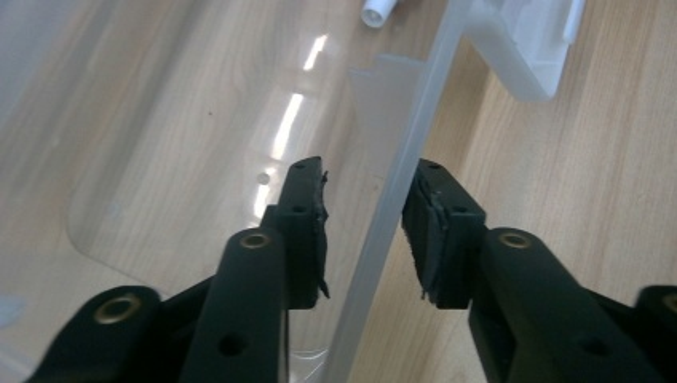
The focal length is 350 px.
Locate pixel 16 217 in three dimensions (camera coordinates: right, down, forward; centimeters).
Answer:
(-18.8, 1.5, 20.1)

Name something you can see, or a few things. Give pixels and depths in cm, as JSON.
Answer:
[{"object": "latch", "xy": [527, 40], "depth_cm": 11.3}]

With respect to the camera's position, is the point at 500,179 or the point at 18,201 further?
the point at 18,201

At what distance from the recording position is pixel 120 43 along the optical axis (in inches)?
8.54

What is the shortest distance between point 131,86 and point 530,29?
21.1 cm

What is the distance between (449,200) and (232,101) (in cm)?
15.1

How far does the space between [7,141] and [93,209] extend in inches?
3.17

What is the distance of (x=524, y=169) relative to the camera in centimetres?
16.3

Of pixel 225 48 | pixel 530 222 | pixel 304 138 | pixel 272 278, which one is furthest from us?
pixel 225 48

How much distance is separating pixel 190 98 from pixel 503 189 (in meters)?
0.17

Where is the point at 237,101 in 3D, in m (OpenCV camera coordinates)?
(-0.057, -0.051, 0.194)

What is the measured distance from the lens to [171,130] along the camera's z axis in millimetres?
196

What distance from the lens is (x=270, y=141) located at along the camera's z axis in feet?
0.61

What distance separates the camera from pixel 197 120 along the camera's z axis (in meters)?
0.20

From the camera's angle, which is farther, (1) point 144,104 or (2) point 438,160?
(1) point 144,104

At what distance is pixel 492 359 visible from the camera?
0.221 feet

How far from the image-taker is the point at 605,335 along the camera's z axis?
0.05 meters

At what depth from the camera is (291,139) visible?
18.4 cm
